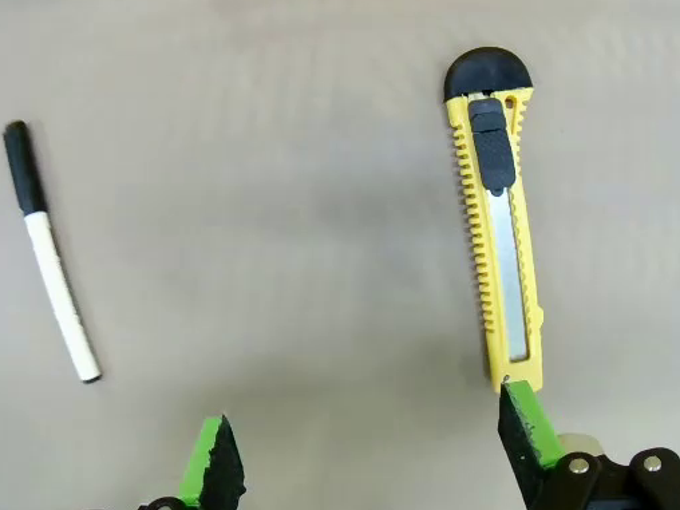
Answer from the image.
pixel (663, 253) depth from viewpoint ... 19.0 cm
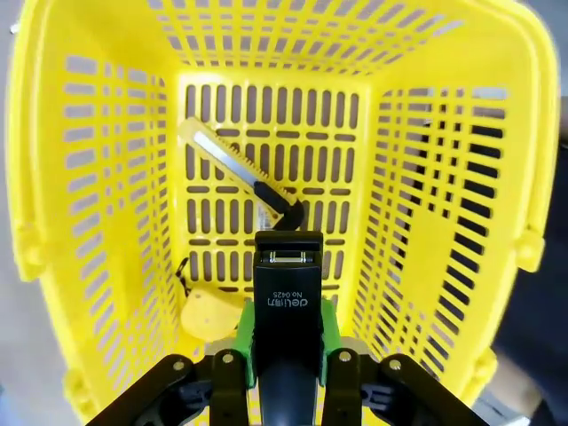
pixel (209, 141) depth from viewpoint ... 27.6 cm
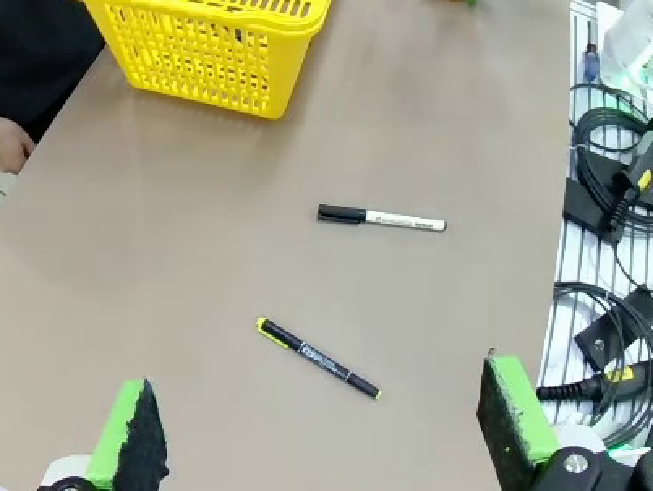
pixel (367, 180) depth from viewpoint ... 63.6 cm
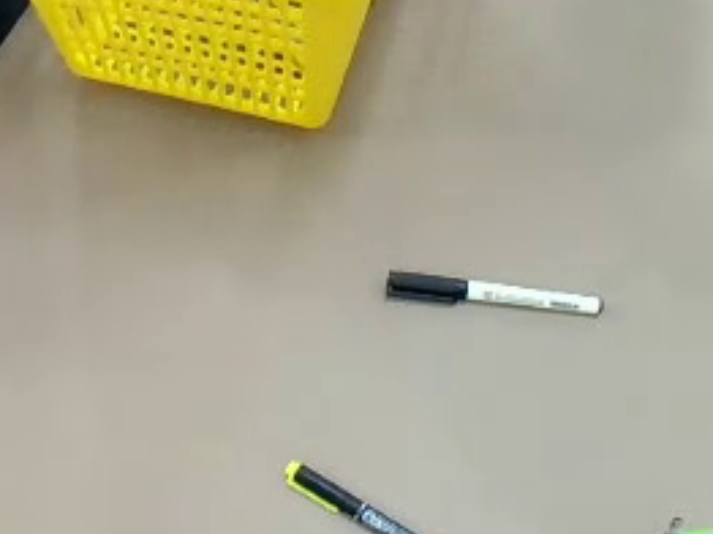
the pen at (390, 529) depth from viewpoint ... 53.5 cm
